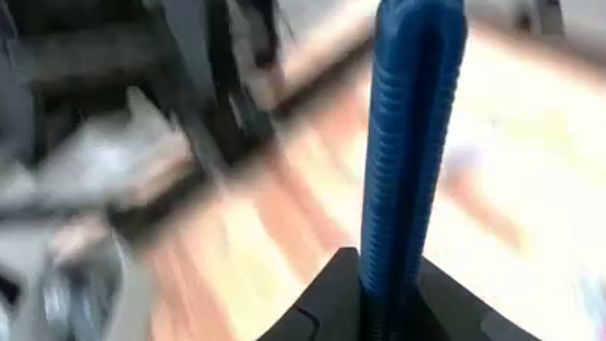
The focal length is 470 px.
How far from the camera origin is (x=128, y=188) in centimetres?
75.9

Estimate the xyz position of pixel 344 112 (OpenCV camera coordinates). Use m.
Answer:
(0.060, -0.081, 0.672)

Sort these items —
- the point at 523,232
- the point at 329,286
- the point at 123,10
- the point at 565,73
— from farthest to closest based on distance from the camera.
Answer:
1. the point at 565,73
2. the point at 523,232
3. the point at 123,10
4. the point at 329,286

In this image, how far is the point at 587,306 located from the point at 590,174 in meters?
0.136

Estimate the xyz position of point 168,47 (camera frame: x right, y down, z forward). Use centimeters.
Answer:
(-6.0, -5.5, 21.9)

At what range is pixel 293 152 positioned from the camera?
2.202ft

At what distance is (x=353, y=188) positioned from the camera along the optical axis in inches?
22.35

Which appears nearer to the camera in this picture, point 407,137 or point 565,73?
point 407,137

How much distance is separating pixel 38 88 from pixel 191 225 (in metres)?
0.478

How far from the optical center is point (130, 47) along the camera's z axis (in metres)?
0.217

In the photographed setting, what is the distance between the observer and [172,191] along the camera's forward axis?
70.3 cm

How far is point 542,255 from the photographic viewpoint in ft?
1.322

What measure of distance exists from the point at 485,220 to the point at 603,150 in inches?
5.21

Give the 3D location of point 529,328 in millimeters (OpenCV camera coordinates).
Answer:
(186, 130, 370)

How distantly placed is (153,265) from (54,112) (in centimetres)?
46.9

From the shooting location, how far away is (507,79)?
562mm

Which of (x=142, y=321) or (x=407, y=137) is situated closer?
(x=407, y=137)

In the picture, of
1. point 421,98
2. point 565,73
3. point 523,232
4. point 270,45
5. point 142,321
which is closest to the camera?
point 421,98

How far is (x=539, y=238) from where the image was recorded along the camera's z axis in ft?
1.362

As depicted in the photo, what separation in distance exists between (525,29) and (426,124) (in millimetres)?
618

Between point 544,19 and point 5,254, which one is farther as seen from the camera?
point 5,254

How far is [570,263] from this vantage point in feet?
1.272

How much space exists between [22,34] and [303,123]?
512 millimetres
